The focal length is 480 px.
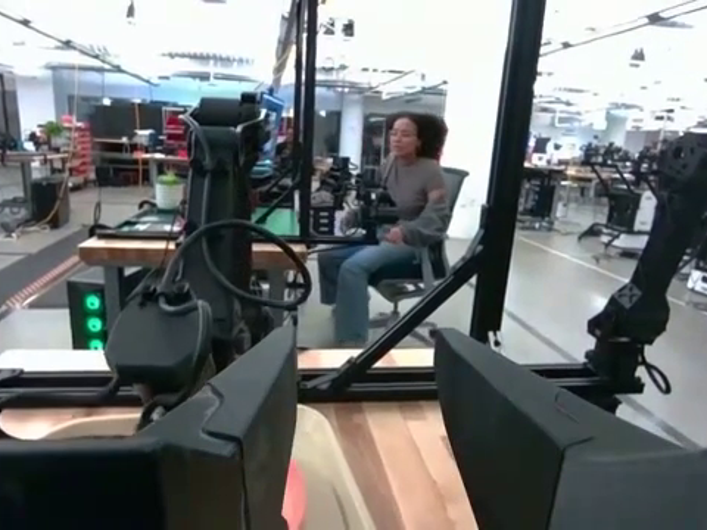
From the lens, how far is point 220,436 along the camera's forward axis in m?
0.06

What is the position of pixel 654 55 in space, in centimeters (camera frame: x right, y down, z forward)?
(295.0, -205.7, 476.3)

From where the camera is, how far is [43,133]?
189.95 inches

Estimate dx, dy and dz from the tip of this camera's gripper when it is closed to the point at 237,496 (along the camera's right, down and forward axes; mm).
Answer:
(-20, 9, -51)

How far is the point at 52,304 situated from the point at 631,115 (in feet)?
18.08

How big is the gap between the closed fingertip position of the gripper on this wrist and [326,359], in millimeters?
695

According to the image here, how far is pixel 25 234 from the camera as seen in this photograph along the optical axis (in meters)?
4.70

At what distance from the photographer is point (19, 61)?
4.73 metres

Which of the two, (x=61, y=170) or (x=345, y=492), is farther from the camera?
(x=61, y=170)

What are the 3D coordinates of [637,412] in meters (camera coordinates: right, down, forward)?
(1.377, 0.720, 2.349)

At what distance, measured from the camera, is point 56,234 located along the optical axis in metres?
4.77

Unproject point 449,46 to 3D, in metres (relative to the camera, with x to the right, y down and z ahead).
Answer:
(0.997, -2.268, 4.986)

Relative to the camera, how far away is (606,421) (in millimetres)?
66

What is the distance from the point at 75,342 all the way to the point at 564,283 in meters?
3.67

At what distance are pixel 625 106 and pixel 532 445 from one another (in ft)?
19.05

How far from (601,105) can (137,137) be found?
15.807 ft

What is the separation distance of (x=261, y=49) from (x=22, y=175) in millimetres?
2848

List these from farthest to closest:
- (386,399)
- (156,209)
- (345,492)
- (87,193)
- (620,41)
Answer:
1. (87,193)
2. (620,41)
3. (156,209)
4. (386,399)
5. (345,492)

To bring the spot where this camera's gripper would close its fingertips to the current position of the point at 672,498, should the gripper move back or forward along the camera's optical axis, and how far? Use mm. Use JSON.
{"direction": "back", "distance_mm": 67}

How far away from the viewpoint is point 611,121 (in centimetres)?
499.6

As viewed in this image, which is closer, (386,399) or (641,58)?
(386,399)

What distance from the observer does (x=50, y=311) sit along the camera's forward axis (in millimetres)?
3020

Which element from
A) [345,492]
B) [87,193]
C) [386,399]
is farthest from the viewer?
[87,193]

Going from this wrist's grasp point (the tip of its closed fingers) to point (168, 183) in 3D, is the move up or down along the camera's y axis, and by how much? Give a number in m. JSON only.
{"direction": "up", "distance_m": 0.392}

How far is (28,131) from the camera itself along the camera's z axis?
4.90 m
